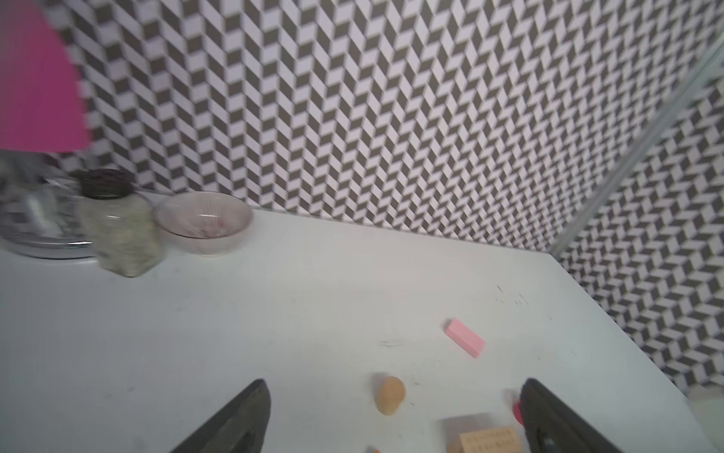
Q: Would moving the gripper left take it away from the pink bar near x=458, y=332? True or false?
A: true
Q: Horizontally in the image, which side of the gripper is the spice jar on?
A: left
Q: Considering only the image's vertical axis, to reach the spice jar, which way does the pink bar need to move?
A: up
